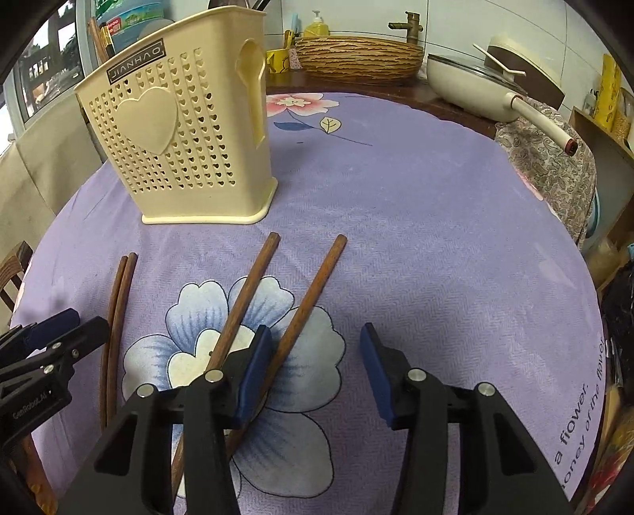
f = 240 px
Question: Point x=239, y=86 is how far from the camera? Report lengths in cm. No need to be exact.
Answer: Somewhere near 10 centimetres.

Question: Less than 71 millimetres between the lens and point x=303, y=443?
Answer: no

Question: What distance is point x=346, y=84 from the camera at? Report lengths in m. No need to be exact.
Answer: Around 0.50 metres.

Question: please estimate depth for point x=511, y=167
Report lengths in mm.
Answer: Roughly 216 millimetres from the viewpoint.

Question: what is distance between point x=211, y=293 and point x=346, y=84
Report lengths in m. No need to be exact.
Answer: Somewhere around 0.63 metres.

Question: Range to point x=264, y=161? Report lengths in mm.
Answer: 172 millimetres, roughly.

